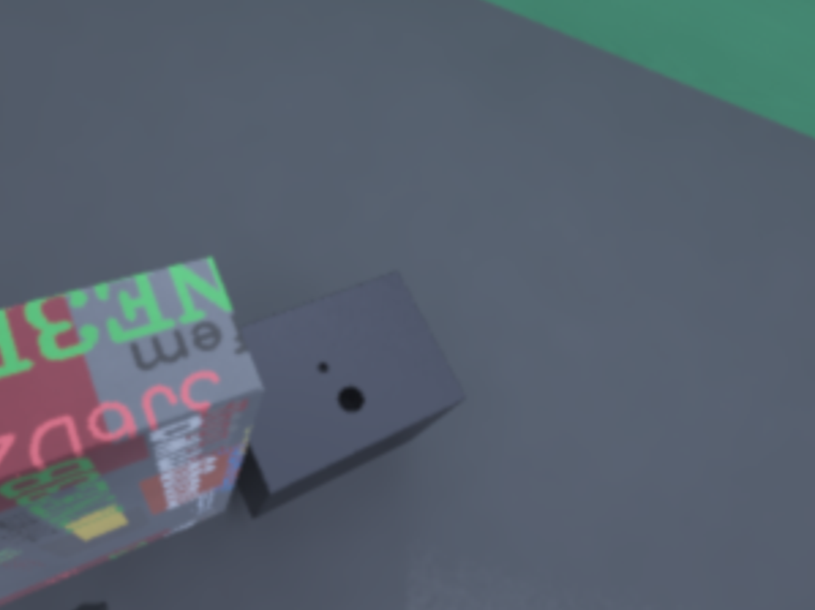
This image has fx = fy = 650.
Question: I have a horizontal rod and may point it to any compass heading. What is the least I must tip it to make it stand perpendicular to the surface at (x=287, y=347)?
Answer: About 90 degrees.

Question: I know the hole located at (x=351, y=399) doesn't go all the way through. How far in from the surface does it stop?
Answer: About 0.017 m.

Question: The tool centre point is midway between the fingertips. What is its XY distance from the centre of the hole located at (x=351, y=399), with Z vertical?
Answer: About 0.088 m.

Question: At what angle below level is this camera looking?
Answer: About 60 degrees.

